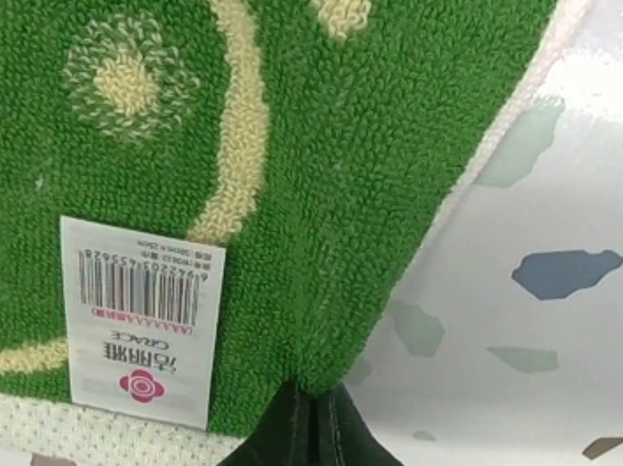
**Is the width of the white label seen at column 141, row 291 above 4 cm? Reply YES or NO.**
NO

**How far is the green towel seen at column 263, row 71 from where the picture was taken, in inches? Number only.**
4.2

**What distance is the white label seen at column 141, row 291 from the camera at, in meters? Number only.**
0.133

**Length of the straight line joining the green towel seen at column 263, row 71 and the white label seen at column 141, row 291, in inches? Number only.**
1.9

